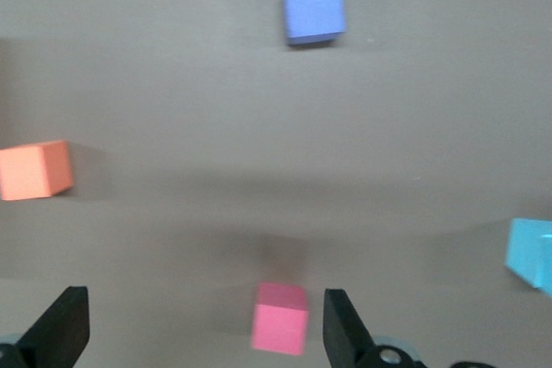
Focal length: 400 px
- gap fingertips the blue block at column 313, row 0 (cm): 35
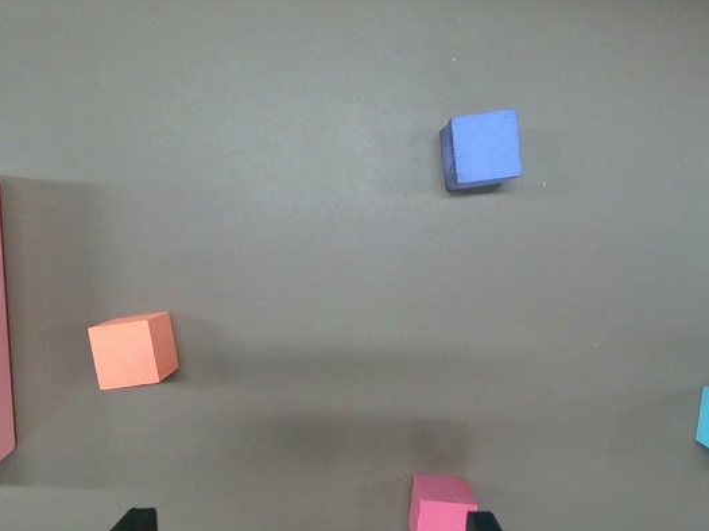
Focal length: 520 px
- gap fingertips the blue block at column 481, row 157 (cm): 40
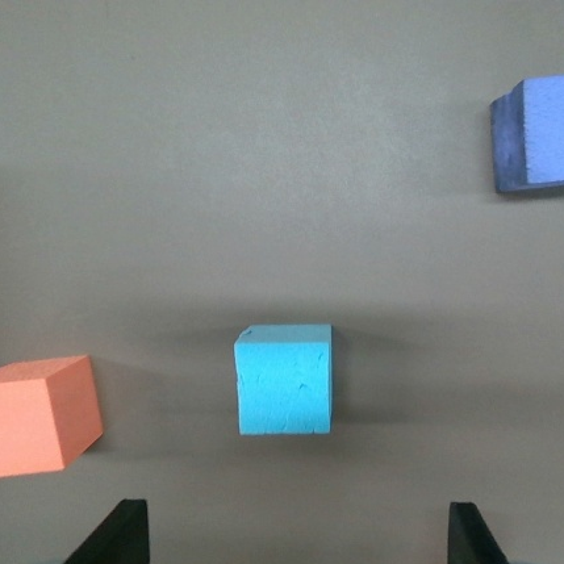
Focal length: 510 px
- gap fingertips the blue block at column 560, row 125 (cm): 26
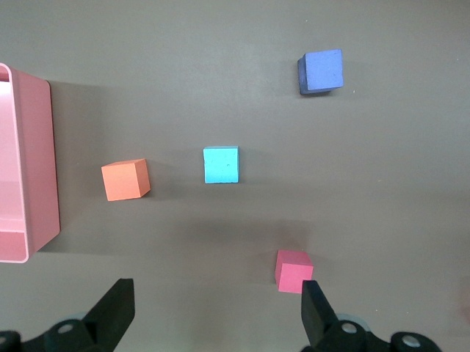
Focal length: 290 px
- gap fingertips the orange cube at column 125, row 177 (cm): 38
